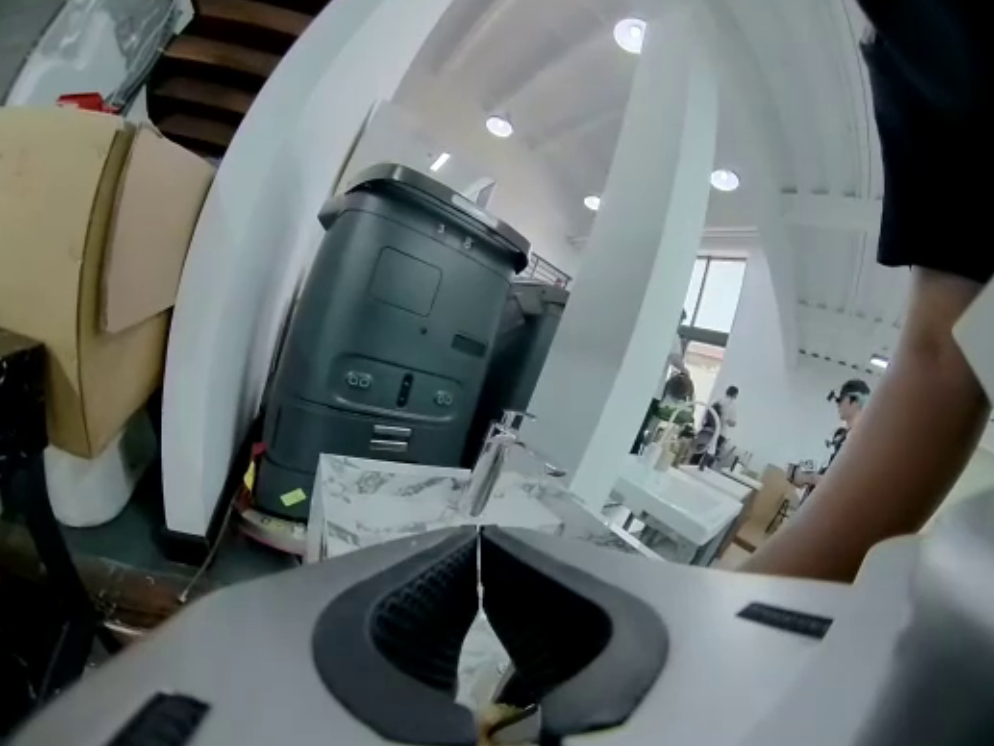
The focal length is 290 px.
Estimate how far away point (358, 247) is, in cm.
57.8
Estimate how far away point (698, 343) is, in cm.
481.2
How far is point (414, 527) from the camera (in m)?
0.35
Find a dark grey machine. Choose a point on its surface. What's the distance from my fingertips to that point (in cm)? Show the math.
Where the fingertips would meet: at (496, 518), depth ~ 11.0 cm
Dark grey machine: at (400, 339), depth ~ 67.0 cm
Forward = object depth - fingertip depth = 67.0 - 11.0 = 56.0 cm
Right of the fingertips ~ -18.5 cm
Down from the fingertips ~ -16.1 cm
Distance = sqrt(forward**2 + right**2 + down**2) = sqrt(56.0**2 + (-18.5)**2 + (-16.1)**2) = 61.1 cm
